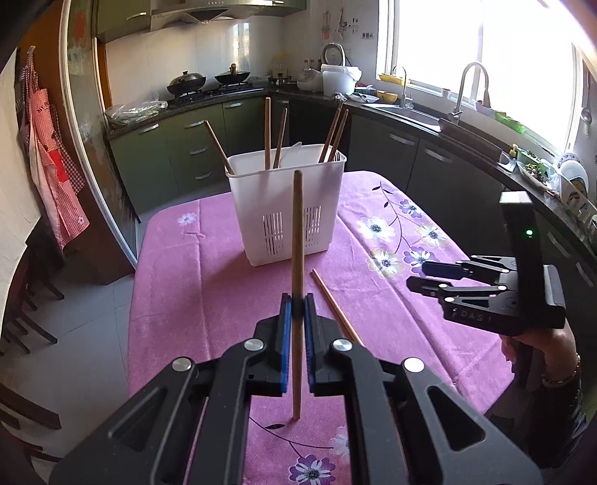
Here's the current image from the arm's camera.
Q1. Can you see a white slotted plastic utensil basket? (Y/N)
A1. Y.

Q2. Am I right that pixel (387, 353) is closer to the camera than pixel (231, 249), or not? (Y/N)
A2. Y.

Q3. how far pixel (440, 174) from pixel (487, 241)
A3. 0.335 m.

